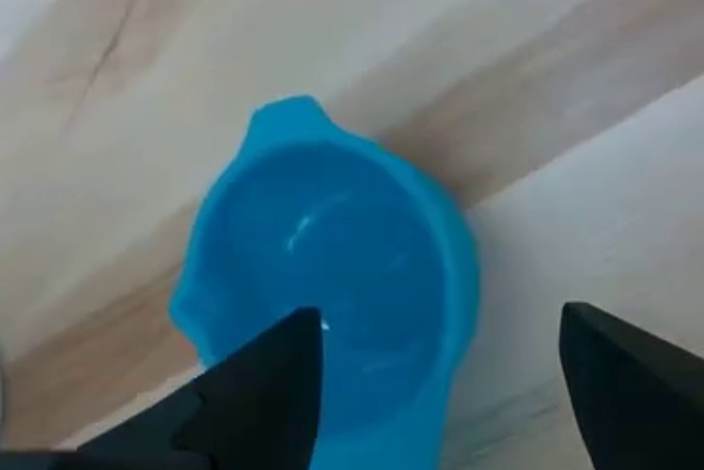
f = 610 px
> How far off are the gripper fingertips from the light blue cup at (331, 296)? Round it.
0.05 m
